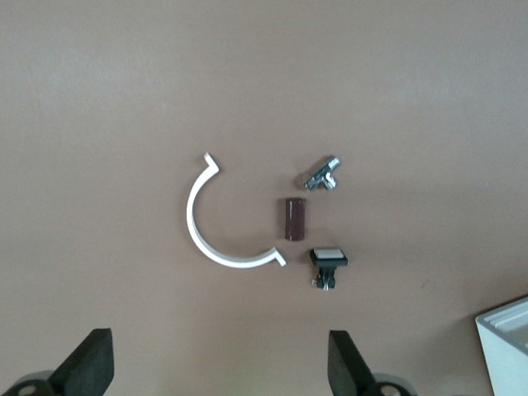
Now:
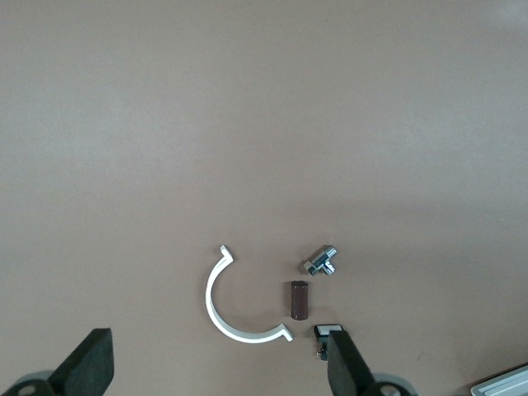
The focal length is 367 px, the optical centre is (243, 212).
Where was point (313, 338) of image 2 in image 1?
[309, 263]
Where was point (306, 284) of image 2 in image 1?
[303, 201]
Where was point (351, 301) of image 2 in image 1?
[352, 222]
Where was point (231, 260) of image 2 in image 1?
[216, 171]
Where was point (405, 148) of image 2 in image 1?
[425, 40]
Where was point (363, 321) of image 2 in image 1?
[365, 245]
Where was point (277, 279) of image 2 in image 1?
[270, 195]
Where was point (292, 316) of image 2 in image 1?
[286, 237]
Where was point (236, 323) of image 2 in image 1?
[221, 246]
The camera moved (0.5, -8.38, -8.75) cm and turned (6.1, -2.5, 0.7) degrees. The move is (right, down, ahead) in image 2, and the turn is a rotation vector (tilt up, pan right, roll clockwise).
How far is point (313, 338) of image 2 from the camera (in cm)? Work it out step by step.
In image 1: (309, 263)
Lens distortion: small
With the camera's turn undone = (309, 263) rotated by (-6.1, 2.5, -0.7) degrees = (328, 303)
Disparity in y = 303 − 338 = -35 px
Pixels from centre = 303 − 212 = 91 px
Depth = (focal length × move down − pixels from centre × move ahead) ÷ disparity = (367 × (-8.38) − 91 × (-8.75)) ÷ (-35) = (-3075.46 − (-796.25)) ÷ (-35) = -2279.21 ÷ (-35) = 65.1 cm
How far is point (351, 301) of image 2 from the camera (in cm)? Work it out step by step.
In image 1: (352, 222)
Lens distortion: small
With the camera's turn undone = (352, 222) rotated by (-6.1, 2.5, -0.7) degrees = (371, 260)
Disparity in y = 260 − 301 = -41 px
Pixels from centre = 260 − 212 = 48 px
Depth = (focal length × move down − pixels from centre × move ahead) ÷ disparity = (367 × (-8.38) − 48 × (-8.75)) ÷ (-41) = (-3075.46 − (-420)) ÷ (-41) = -2655.46 ÷ (-41) = 64.8 cm
